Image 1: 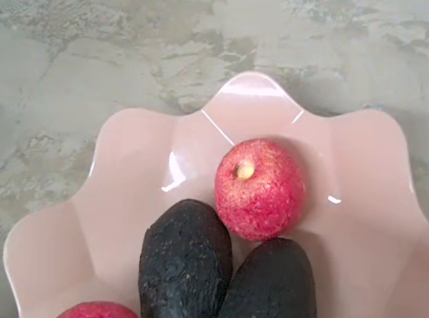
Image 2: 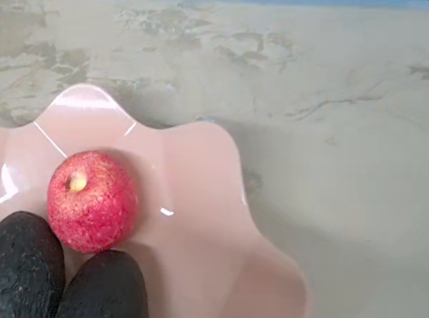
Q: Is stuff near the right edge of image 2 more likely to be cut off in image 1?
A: yes
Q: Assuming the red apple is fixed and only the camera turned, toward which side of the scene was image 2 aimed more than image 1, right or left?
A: right
